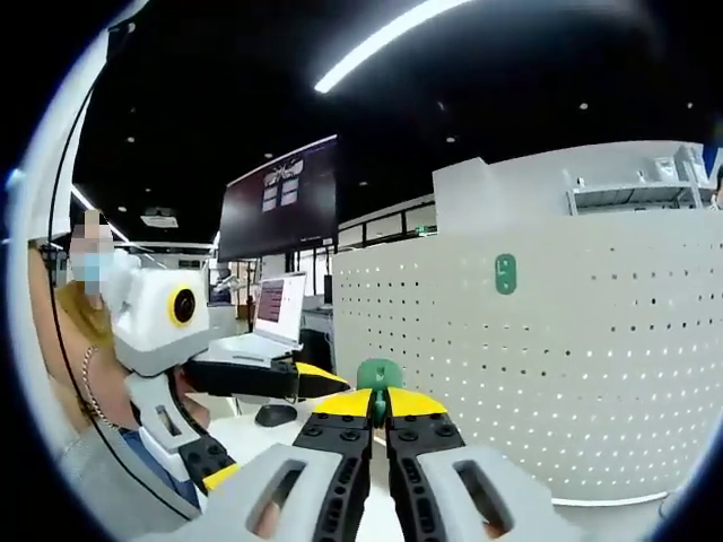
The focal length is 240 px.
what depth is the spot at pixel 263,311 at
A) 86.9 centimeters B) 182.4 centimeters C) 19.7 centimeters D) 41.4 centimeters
A
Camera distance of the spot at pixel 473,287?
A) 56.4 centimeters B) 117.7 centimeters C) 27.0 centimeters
C
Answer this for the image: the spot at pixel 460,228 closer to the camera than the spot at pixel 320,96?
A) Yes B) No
B
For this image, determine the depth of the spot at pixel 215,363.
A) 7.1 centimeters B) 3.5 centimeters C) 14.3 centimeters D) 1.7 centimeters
C
